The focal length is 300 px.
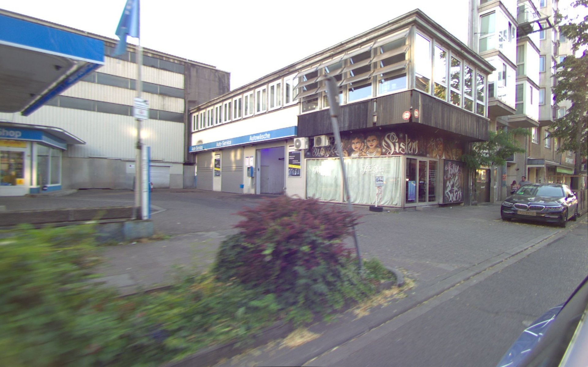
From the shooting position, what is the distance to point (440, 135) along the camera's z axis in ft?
49.4

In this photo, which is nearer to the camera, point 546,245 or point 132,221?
point 132,221

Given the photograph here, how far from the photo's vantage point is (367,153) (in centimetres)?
1417

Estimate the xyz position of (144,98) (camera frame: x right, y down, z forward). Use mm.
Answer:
(-2997, -1625, 6270)

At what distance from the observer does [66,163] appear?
855 inches

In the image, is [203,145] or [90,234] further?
[203,145]

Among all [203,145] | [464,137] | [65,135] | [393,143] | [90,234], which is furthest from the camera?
[203,145]

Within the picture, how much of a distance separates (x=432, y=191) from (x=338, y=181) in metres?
5.33

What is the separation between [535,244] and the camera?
7322 mm

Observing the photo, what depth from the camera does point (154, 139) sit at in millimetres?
25389

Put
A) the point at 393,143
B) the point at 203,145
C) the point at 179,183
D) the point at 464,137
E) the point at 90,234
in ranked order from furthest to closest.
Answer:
the point at 179,183 > the point at 203,145 > the point at 464,137 > the point at 393,143 > the point at 90,234

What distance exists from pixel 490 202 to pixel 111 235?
68.8 ft

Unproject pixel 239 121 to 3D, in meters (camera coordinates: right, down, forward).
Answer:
(-3.50, -3.90, 20.94)

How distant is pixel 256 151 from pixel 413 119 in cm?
1116

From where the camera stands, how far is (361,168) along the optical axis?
14.5 metres

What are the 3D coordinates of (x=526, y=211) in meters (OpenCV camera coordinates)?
(8.31, 1.07, 10.66)

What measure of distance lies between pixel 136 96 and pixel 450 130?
1258 centimetres

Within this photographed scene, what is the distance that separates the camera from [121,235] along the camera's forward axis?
19.7 ft

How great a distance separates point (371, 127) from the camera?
45.3ft

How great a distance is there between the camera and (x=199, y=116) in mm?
26177

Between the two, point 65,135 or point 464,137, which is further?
point 65,135

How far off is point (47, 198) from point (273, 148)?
13094 millimetres

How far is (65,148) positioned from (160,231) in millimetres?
17613
